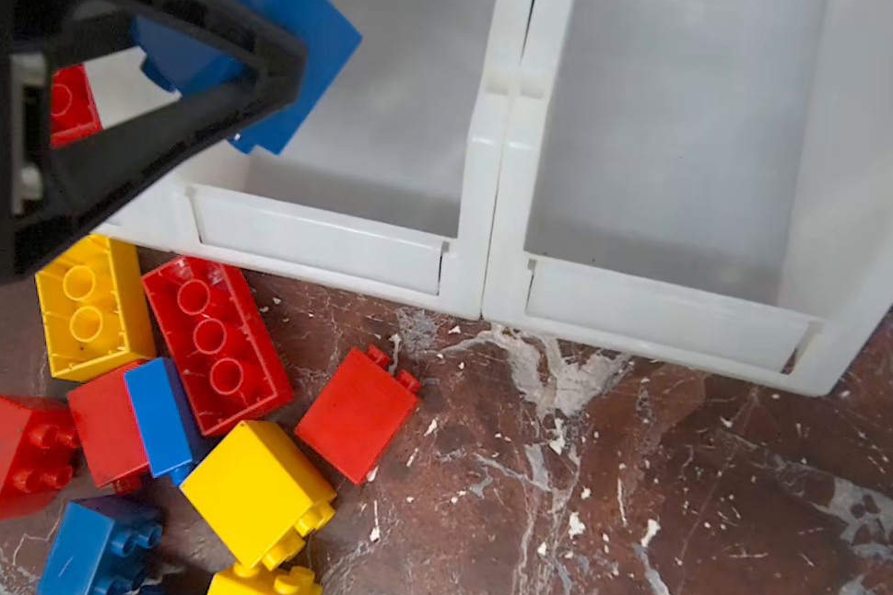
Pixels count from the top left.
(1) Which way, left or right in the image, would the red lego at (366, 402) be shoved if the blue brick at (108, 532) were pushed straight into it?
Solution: right
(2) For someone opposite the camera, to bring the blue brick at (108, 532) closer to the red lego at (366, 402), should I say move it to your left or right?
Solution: left
